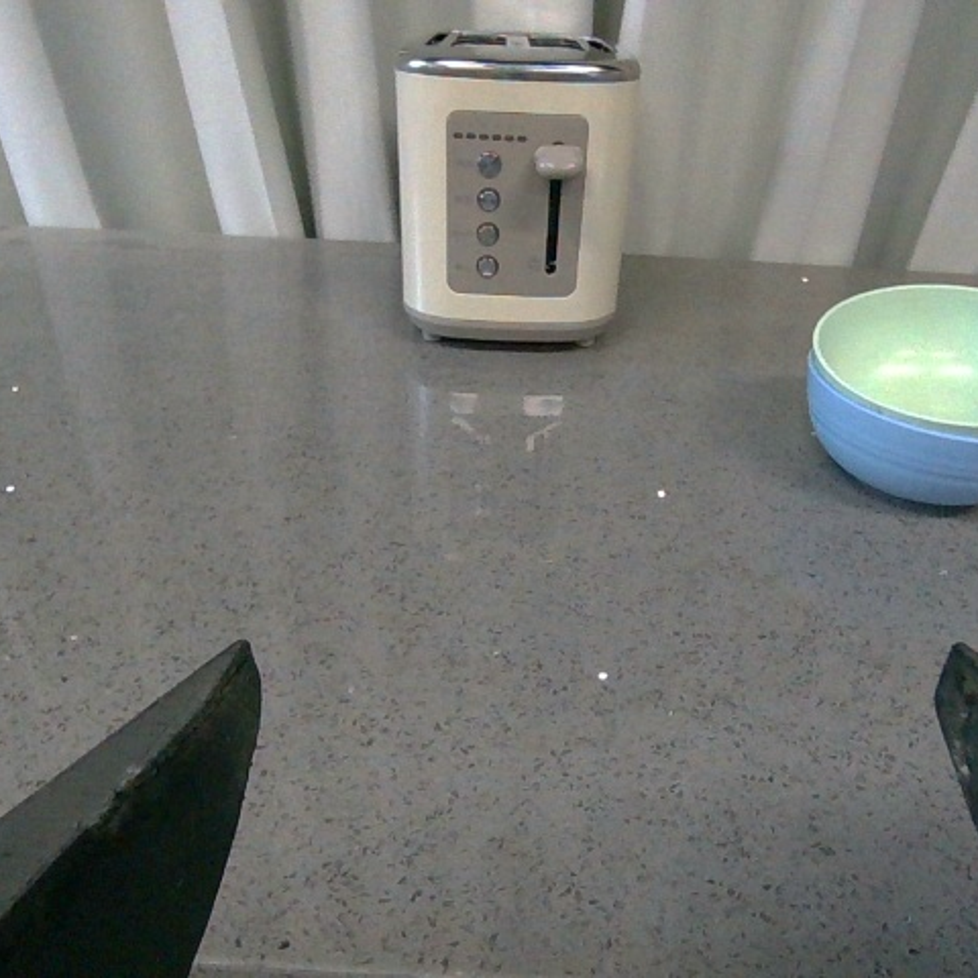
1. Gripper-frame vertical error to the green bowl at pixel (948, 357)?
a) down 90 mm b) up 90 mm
a
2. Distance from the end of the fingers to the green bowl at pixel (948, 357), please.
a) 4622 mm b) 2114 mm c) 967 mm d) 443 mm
d
